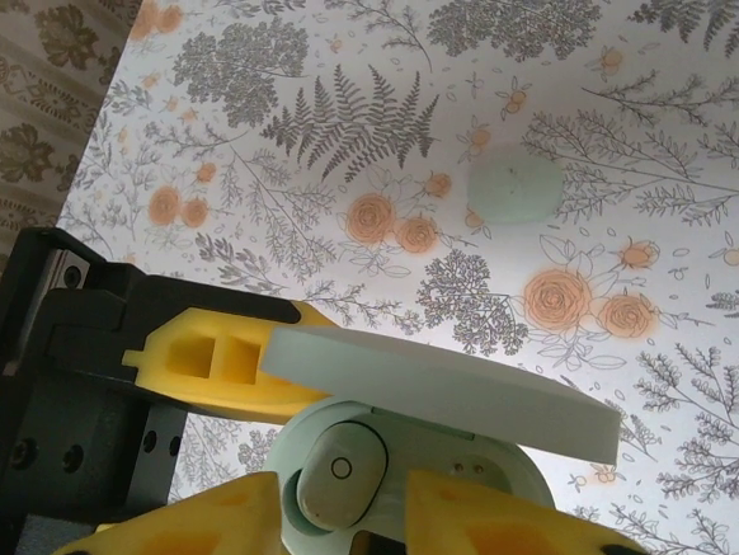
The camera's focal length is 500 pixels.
If depth keying removed only the more distant of the lid seen at 498,400 and the earbud seen at 346,466, would the earbud seen at 346,466 stay in the picture?

no

If the camera moved only as far as the earbud seen at 346,466 is away, would it still fall short of the lid seen at 498,400?

no

Which way do you tap the lid seen at 498,400, left or right in this view, to close the gap between it and the earbud seen at 346,466?

left

If the earbud seen at 346,466 is dragged toward the lid seen at 498,400, which side of the earbud seen at 346,466 leads, right or left?

right

